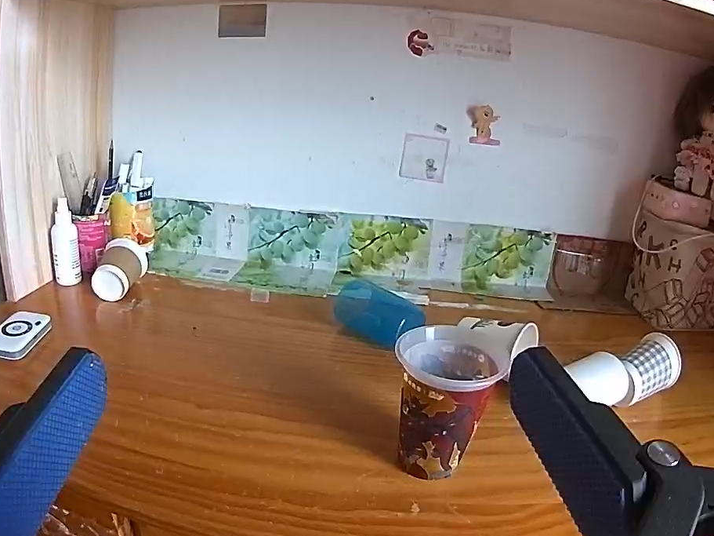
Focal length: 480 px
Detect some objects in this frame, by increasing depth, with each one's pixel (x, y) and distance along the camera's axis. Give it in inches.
1. white checkered cup: [654, 365]; 15.9 in
2. white bottle: [64, 242]; 26.5 in

